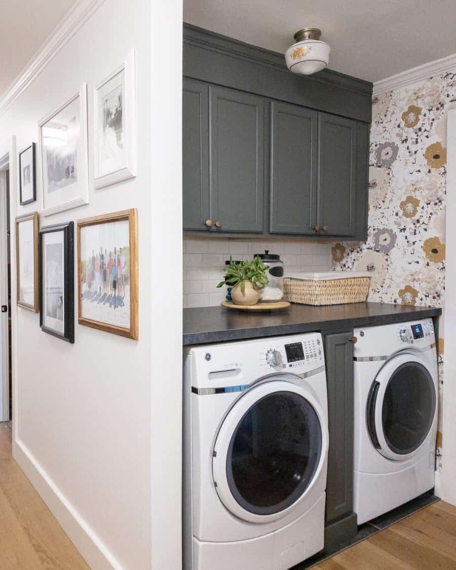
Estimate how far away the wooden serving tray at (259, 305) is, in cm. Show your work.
Edges: (221, 305), (290, 305)
Physical size ~ 34.5 cm
Apparent size = 290 - 221 = 69 px
Focal length ~ 470 px
Distance from the camera = focal length * physical size / apparent size = 470 * 34.5 / 69 = 235.0 cm
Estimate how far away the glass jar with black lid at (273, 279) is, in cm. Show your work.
Edges: (267, 250), (275, 301)
Physical size ~ 27.5 cm
Apparent size = sqrt((275 - 267)**2 + (301 - 250)**2) = 52 px
Distance from the camera = focal length * physical size / apparent size = 470 * 27.5 / 52 = 248.6 cm
